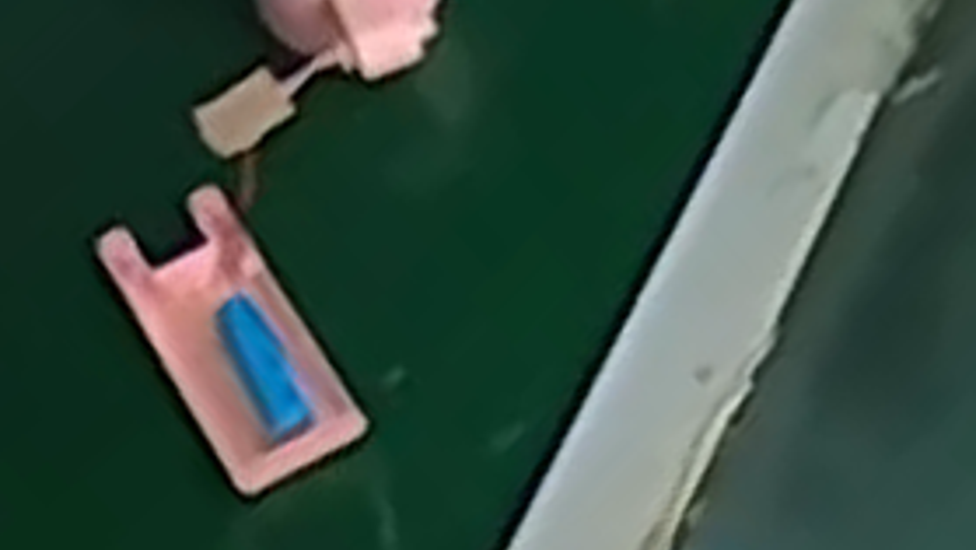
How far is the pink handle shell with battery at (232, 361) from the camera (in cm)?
70.0
